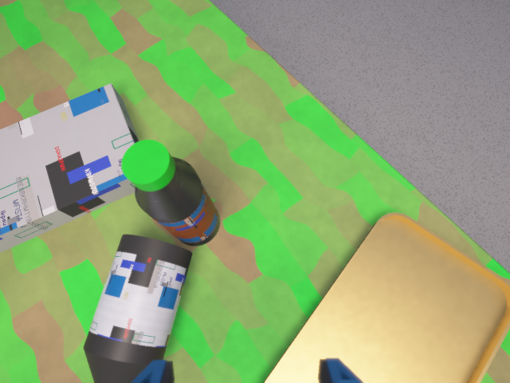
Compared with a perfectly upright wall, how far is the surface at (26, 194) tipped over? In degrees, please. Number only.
90
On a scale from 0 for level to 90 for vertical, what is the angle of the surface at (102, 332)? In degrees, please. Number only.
19
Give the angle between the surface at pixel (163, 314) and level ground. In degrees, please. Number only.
62
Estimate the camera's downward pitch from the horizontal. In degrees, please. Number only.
70
